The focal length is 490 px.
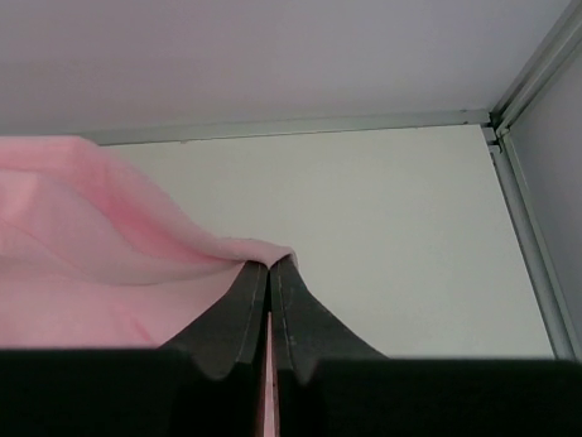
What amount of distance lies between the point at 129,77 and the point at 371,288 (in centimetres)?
37.3

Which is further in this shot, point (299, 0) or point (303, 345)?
point (299, 0)

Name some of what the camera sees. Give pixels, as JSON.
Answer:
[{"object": "t-shirt", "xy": [19, 239]}]

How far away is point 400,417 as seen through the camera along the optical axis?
0.106 ft

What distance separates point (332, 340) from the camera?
0.282 feet

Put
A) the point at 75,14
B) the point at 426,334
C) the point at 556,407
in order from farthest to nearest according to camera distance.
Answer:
1. the point at 426,334
2. the point at 75,14
3. the point at 556,407

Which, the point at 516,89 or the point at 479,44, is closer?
the point at 479,44

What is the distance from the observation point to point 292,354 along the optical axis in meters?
0.078

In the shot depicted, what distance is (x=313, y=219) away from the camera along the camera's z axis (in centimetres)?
60.8

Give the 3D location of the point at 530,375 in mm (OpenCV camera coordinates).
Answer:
(16, 11, 34)

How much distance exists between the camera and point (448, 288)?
0.587 m

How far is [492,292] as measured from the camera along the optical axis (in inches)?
23.29

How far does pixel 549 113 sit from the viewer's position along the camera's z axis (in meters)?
0.645

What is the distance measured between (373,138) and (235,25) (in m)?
0.248

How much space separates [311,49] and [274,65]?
0.047m

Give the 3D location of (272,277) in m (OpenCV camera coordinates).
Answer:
(-0.005, 0.015, 0.127)

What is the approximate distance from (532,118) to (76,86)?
596mm

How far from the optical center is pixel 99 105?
0.596 metres
